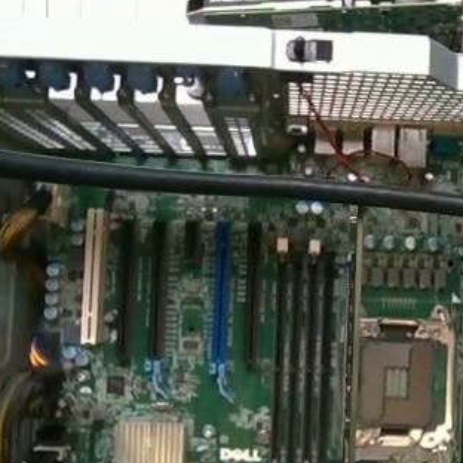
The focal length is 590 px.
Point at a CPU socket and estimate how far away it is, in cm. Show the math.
Location: (405, 355)
Opposite edges: (404, 319), (404, 447)
Span in the image = 447 − 319 = 128 px
Actual span ≈ 8.2 cm
Distance from the camera = focal length × actual span / span in the image = 590 × 8.2 / 128 = 37.8 cm
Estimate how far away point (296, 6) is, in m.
0.328
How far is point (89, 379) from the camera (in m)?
0.377
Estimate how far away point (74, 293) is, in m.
0.379
